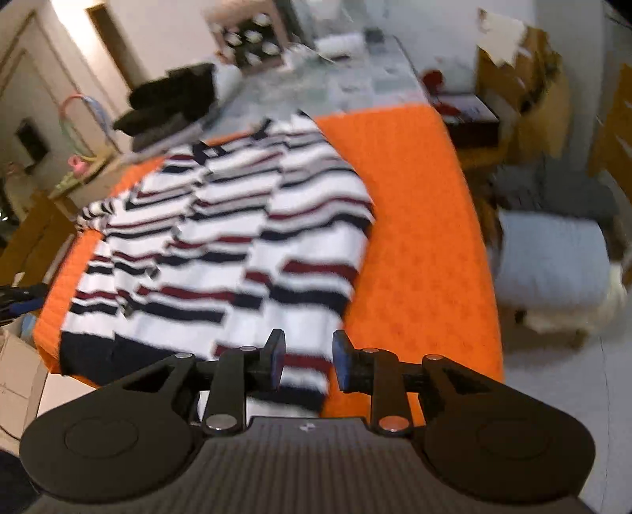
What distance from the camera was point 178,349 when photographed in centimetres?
28.3

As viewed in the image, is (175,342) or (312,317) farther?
(175,342)

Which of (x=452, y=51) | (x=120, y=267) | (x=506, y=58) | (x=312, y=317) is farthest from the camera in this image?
(x=452, y=51)

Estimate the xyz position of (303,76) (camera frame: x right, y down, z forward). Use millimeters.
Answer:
(-19, -557, 732)

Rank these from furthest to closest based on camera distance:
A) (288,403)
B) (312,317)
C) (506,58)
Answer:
(506,58) > (312,317) > (288,403)

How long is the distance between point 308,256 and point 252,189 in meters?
0.190

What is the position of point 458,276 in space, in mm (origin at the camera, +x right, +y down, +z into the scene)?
(139, 9, 249)

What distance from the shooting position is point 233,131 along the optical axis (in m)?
0.607

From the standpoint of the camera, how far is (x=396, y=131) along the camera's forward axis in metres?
0.418

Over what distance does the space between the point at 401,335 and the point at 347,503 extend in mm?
214

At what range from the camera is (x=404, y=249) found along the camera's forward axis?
0.285m

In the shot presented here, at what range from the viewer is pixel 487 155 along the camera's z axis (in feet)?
2.701

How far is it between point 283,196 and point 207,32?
1204 millimetres

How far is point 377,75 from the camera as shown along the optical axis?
1.975 feet

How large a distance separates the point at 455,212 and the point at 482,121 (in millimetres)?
754

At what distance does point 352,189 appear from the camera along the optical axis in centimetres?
32.0

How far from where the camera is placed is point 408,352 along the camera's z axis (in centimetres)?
22.5

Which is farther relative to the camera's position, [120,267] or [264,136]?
[264,136]

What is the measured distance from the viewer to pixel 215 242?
36.8 cm

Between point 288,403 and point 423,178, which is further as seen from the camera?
point 423,178

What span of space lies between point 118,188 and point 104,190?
265.6 centimetres

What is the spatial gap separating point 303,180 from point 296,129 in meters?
0.125

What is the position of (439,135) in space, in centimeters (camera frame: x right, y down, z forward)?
(19.9, -20.1, 38.6)
